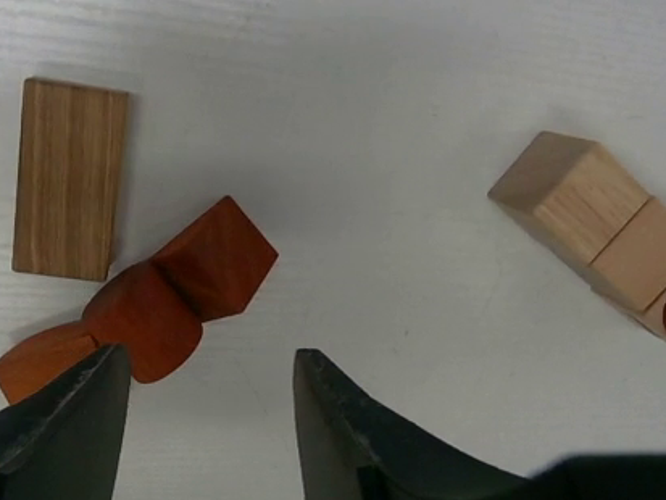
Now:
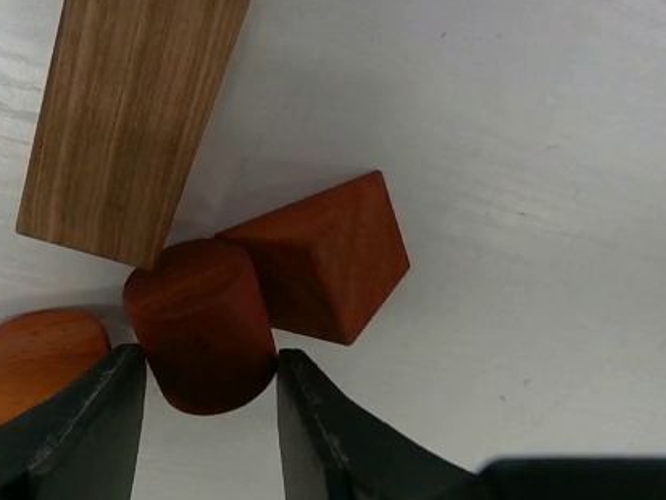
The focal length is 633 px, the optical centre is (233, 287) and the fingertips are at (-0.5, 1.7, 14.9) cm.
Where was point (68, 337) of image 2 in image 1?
[65, 336]
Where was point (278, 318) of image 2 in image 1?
[192, 305]
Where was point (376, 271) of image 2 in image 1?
[246, 261]
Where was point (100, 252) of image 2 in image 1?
[69, 274]
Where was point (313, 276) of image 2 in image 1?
[200, 268]
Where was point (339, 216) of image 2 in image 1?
[205, 228]
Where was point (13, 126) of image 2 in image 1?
[2, 207]
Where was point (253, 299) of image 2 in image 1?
[165, 292]
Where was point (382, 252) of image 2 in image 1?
[247, 247]
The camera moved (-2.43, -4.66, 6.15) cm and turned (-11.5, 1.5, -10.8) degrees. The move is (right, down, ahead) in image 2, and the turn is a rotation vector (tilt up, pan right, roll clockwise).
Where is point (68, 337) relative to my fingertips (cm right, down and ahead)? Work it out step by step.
Match in image 1: (65, 336)
Lens distortion: small
Without the rotation = (65, 336) rotated by (11.5, -1.5, 10.8) degrees = (51, 174)
Disparity in y = 174 - 337 = -163 px
Pixels from centre = 174 - 287 = -113 px
Depth = (focal length × move down - pixels from centre × move ahead) / disparity = (633 × (-4.66) - (-113) × 6.15) / (-163) = (-2949.78 - (-694.95)) / (-163) = -2254.83 / (-163) = 13.8 cm
Right of the camera = (x - centre x) × depth / focal length = (68 - 233) × 13.8 / 633 = -3.6 cm
Down from the camera = (y - centre y) × depth / focal length = (337 - 287) × 13.8 / 633 = 1.1 cm
Offset = (right, down, depth) - fingertips = (-3.6, 1.1, 13.8) - (-0.5, 1.7, 14.9) = (-3.1, -0.6, -1.1) cm
Between the fingers? maybe
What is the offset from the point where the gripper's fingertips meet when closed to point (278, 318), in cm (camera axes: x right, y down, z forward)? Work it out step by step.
Match in image 1: (192, 305)
Lens distortion: small
Without the rotation = (192, 305) rotated by (11.5, -1.5, 10.8) degrees = (184, 168)
Disparity in y = 168 - 318 = -150 px
Pixels from centre = 168 - 287 = -119 px
Depth = (focal length × move down - pixels from centre × move ahead) / disparity = (633 × (-4.66) - (-119) × 6.15) / (-150) = (-2949.78 - (-731.85)) / (-150) = -2217.93 / (-150) = 14.8 cm
Right of the camera = (x - centre x) × depth / focal length = (278 - 233) × 14.8 / 633 = 1.1 cm
Down from the camera = (y - centre y) × depth / focal length = (318 - 287) × 14.8 / 633 = 0.7 cm
Offset = (right, down, depth) - fingertips = (1.1, 0.7, 14.8) - (-0.5, 1.7, 14.9) = (1.6, -1.0, -0.1) cm
Between the fingers? maybe
